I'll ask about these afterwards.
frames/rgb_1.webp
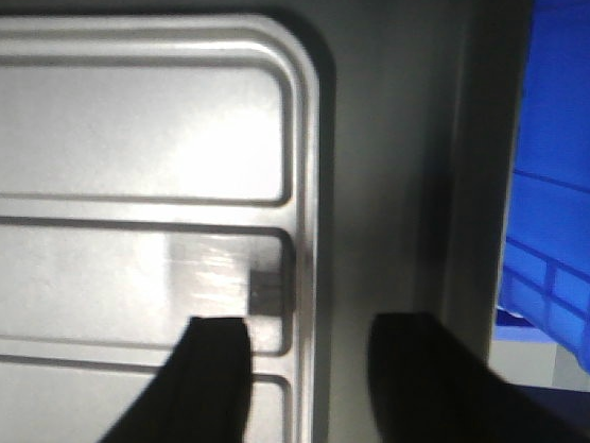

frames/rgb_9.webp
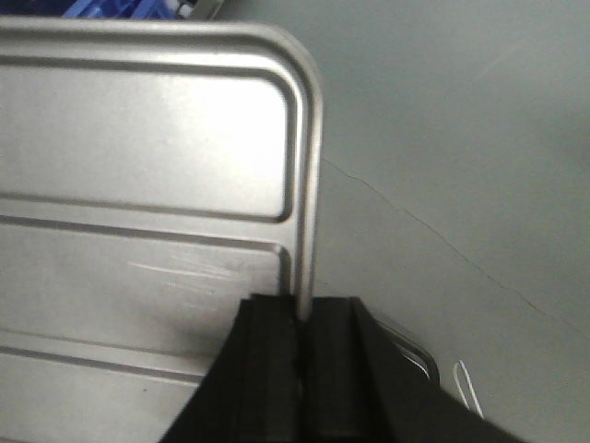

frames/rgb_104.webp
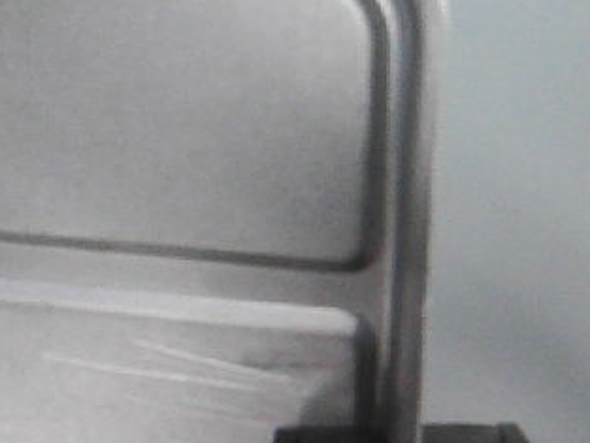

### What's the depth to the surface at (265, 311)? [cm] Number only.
12

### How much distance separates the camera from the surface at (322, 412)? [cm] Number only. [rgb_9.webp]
8

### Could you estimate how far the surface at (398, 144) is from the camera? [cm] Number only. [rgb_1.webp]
14

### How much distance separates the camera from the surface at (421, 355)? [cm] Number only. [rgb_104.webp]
11

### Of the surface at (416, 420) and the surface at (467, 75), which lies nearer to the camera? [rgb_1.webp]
surface at (416, 420)

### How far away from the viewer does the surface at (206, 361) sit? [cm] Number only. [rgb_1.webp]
9

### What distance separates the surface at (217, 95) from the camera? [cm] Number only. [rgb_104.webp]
11

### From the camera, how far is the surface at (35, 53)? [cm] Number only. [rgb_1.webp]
14

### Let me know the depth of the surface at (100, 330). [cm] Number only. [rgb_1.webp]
17

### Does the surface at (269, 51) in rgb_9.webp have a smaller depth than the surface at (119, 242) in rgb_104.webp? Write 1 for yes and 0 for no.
1

